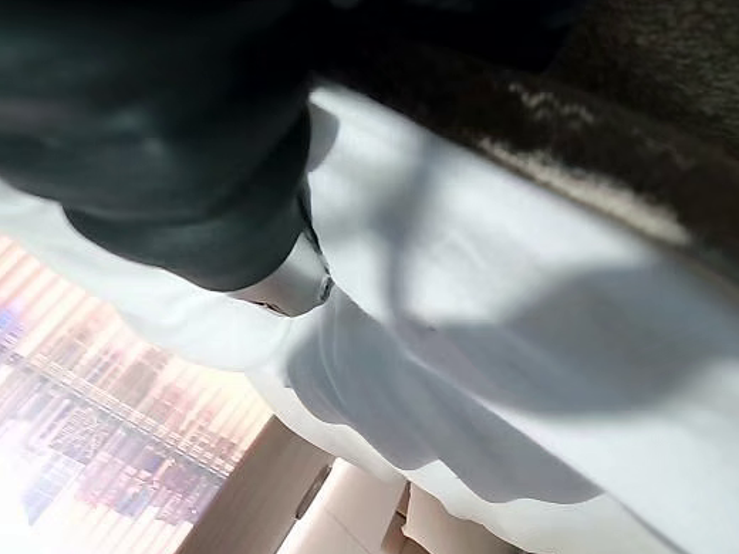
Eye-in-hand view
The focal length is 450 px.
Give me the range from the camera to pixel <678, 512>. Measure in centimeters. 8.5 centimeters.
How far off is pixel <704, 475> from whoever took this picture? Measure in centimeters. 7.8 centimeters.
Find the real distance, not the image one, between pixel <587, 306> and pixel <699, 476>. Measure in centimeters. 3.9 centimeters.
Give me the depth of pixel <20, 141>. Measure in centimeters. 6.0 centimeters.
